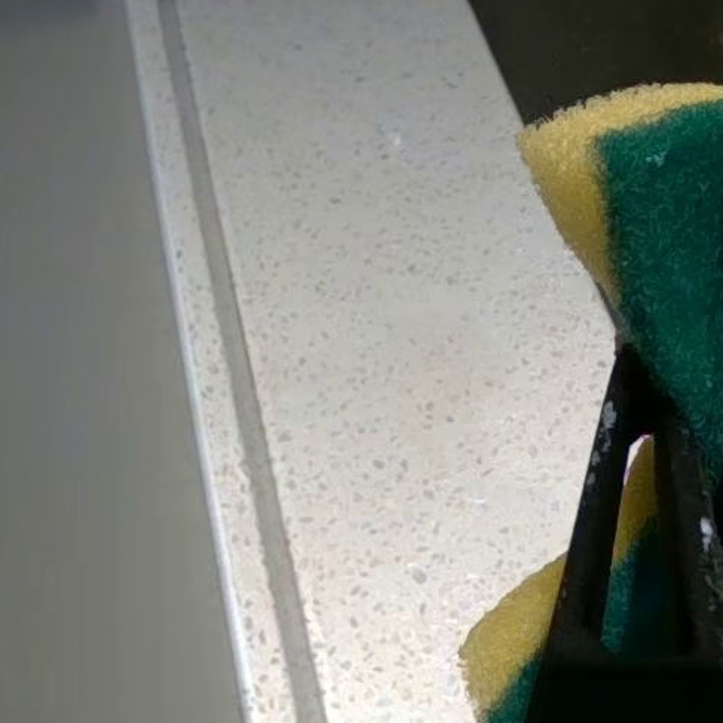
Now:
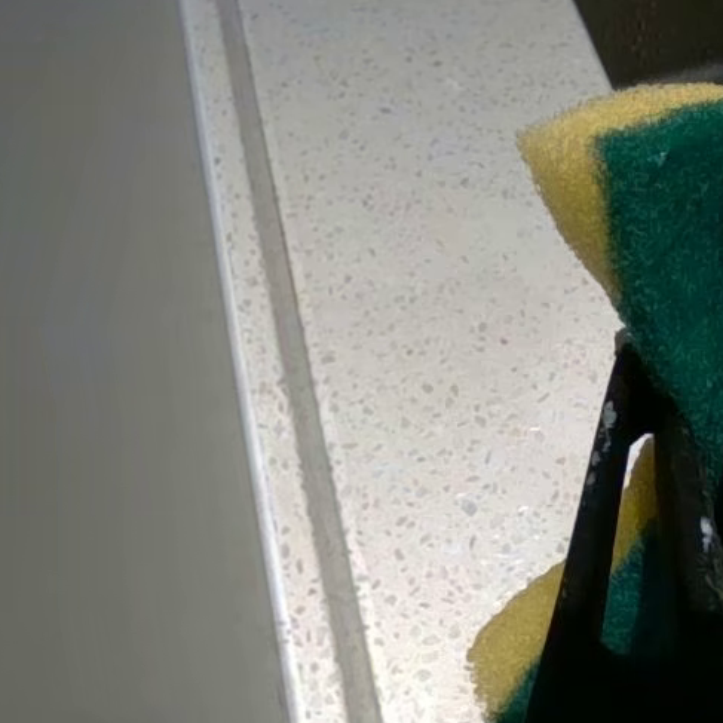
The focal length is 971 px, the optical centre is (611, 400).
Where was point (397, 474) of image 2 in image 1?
[350, 545]
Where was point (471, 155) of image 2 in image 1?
[417, 242]
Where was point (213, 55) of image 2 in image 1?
[174, 154]
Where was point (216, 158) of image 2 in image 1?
[178, 252]
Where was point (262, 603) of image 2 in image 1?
[227, 673]
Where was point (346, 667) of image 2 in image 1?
out of view
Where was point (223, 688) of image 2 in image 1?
out of view
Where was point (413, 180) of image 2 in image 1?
[363, 266]
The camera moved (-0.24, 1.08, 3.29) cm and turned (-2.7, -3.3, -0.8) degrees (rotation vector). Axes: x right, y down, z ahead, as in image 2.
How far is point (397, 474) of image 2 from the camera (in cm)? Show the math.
In image 1: (350, 545)
Lens distortion: small
Without the rotation = (350, 545) rotated by (2.7, 3.3, 0.8) degrees = (409, 494)
Parallax in y = 494 − 474 = 20 px
Pixels from centre = 494 − 400 = 94 px
Depth = (focal length × move down − pixels from centre × move ahead) / parallax = (971 × 1.08 − 94 × 3.29) / 20 = (1048.68 − 309.26) / 20 = 739.42 / 20 = 37.0 cm
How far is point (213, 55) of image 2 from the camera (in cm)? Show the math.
In image 1: (174, 154)
Lens distortion: small
Without the rotation = (174, 154) rotated by (2.7, 3.3, 0.8) degrees = (238, 106)
Parallax in y = 106 − 55 = 51 px
Pixels from centre = 106 − 400 = -294 px
Depth = (focal length × move down − pixels from centre × move ahead) / parallax = (971 × 1.08 − (-294) × 3.29) / 51 = (1048.68 − (-967.26)) / 51 = 2015.94 / 51 = 39.5 cm
